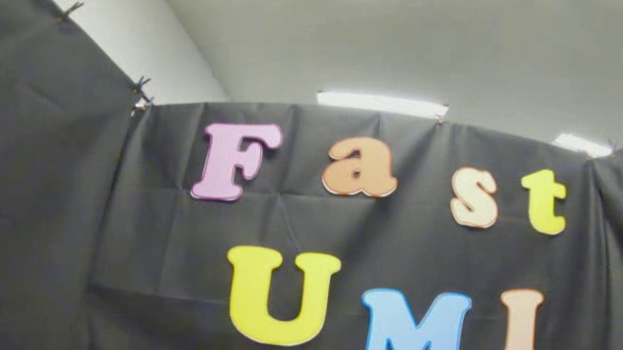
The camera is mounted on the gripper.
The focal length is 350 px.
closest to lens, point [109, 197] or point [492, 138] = Point [109, 197]
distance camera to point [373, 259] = 41.3 inches
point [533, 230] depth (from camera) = 42.8 inches
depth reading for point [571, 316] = 35.0 inches
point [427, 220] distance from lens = 44.0 inches
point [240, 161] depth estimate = 49.6 inches
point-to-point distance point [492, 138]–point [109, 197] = 61.6 inches
